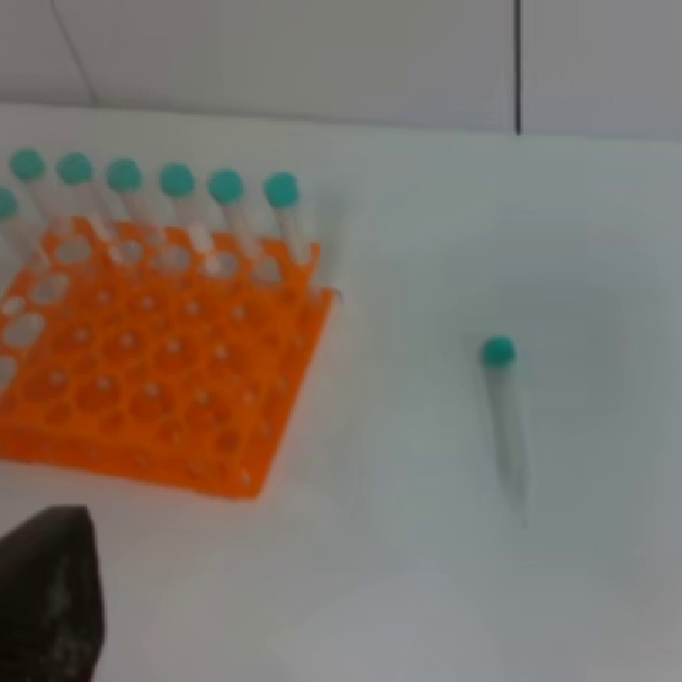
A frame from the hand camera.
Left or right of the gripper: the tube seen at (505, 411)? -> Right.
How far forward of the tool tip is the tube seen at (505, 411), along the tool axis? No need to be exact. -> Approx. 15 inches.
